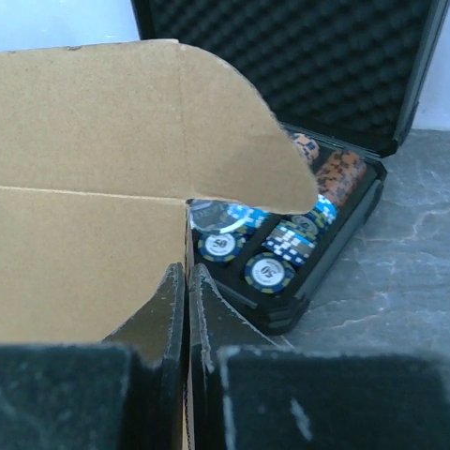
Suppose another picture is butted against this photo's left edge. Is the black case at pixel column 333, row 55 nearer that shared border than the opposite edge? Answer: no
If x were measured rightward from the left edge, which of the black case at pixel column 333, row 55 and the image centre would have the higher x, the centre or the object? Answer: the object
